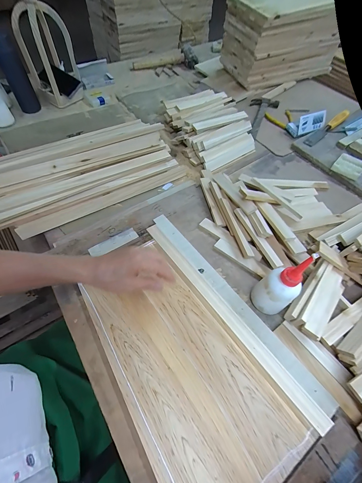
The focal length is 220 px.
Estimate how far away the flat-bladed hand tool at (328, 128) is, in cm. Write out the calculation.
Edges: (305, 144), (348, 110)
True span across the line of sight ≈ 18.3 cm
Span in the image = √((348 − 305)² + (144 − 110)²) = 55 px
Distance from the camera = focal length × true span / span in the image = 220 × 18.3 / 55 = 73.2 cm
